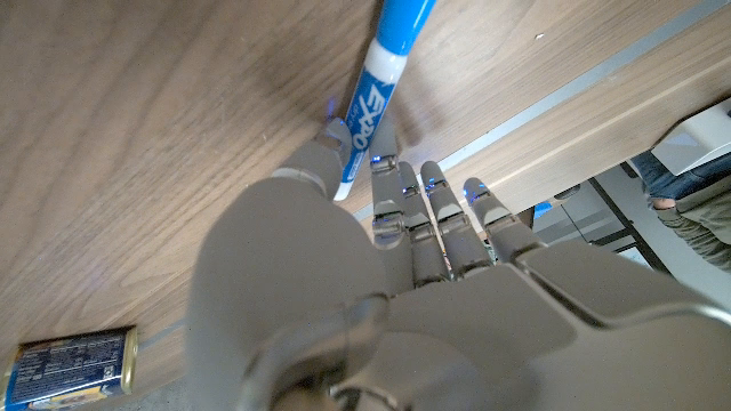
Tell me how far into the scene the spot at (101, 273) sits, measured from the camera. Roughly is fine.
195mm

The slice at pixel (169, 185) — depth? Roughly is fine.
can't see any slice

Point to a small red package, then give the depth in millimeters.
not found

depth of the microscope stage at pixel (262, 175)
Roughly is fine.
not in this picture

